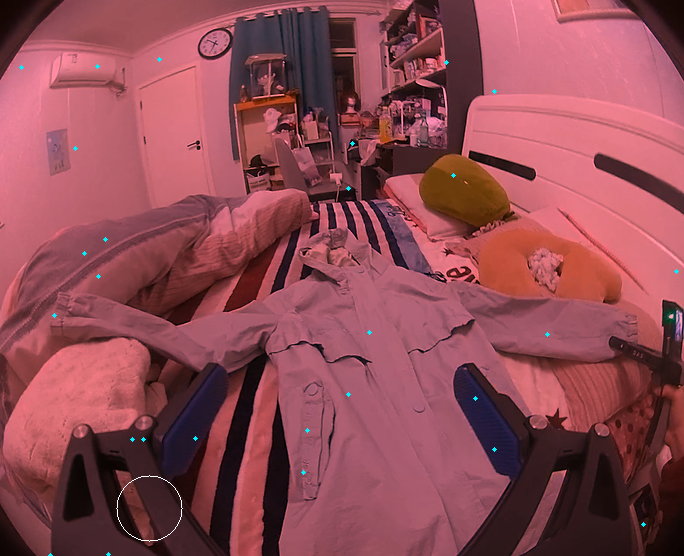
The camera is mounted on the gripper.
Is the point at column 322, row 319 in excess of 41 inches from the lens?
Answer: no
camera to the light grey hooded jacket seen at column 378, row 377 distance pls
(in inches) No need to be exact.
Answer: 16
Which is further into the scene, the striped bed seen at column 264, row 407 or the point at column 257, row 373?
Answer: point at column 257, row 373
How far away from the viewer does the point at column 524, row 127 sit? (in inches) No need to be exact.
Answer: 32
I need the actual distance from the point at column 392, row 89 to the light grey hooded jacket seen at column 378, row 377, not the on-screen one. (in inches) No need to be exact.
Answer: 104
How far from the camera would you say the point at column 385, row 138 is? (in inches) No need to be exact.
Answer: 62
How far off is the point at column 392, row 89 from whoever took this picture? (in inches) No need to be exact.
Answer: 83
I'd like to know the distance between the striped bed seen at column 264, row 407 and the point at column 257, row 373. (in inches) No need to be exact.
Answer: 3
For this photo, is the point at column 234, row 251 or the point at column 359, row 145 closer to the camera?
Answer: point at column 234, row 251
